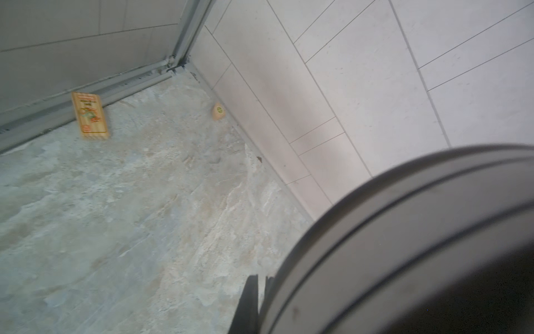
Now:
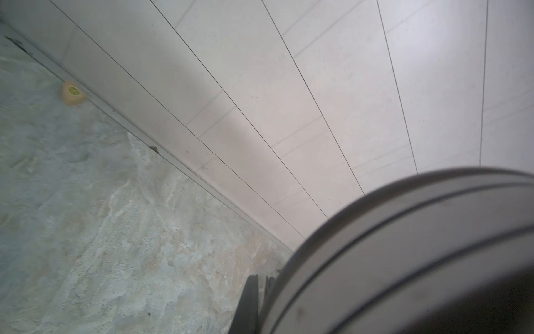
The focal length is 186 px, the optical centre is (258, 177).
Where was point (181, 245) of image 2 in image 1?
[268, 249]
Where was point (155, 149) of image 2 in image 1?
[260, 159]
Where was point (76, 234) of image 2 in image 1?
[206, 218]
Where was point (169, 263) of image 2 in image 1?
[258, 262]
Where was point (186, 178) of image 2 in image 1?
[280, 189]
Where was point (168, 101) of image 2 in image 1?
[281, 122]
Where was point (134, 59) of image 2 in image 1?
[264, 87]
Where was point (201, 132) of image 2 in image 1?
[302, 151]
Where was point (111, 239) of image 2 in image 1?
[225, 228]
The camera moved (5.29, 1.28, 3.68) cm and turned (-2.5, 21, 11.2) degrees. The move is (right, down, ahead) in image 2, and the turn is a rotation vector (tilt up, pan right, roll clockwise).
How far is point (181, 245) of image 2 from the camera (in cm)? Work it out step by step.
Match in image 1: (268, 249)
Lens distortion: small
With the camera's turn undone = (268, 249) rotated by (2.5, -21, -11.2) degrees = (212, 246)
Disparity in x = 212 - 181 = 31 px
Pixels from centre = 212 - 258 = -46 px
Depth = (focal length * move right - pixels from centre * move ahead) / disparity = (186 * 5.29 - (-46) * 3.68) / 31 = (983.94 - (-169.28)) / 31 = 1153.22 / 31 = 37.2 cm
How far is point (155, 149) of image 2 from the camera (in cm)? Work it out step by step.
Match in image 1: (260, 159)
Lens distortion: small
With the camera's turn undone = (260, 159) rotated by (2.5, -21, -11.2) degrees = (184, 156)
Disparity in x = 184 - 155 = 29 px
Pixels from centre = 184 - 258 = -74 px
Depth = (focal length * move right - pixels from centre * move ahead) / disparity = (186 * 5.29 - (-74) * 3.68) / 29 = (983.94 - (-272.32)) / 29 = 1256.26 / 29 = 43.3 cm
